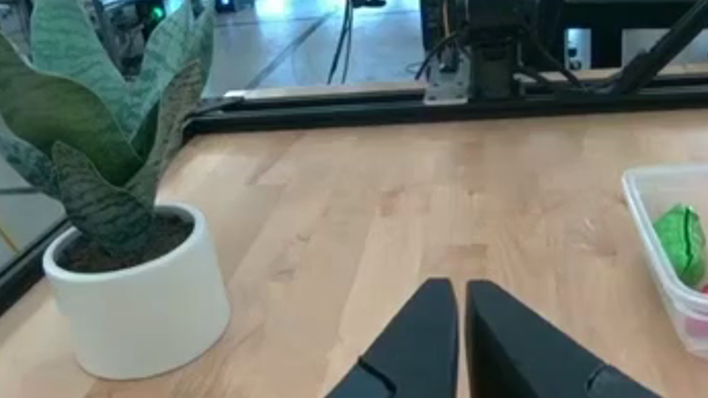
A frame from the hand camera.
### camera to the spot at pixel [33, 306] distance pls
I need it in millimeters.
The spot at pixel [33, 306] sits about 501 millimeters away.

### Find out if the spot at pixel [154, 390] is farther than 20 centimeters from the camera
yes

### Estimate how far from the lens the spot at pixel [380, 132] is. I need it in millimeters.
The spot at pixel [380, 132] sits about 750 millimeters away.

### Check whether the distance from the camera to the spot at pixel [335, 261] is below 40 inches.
yes

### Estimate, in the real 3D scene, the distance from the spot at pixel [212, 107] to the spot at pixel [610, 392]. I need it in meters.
That's roughly 0.818 meters.

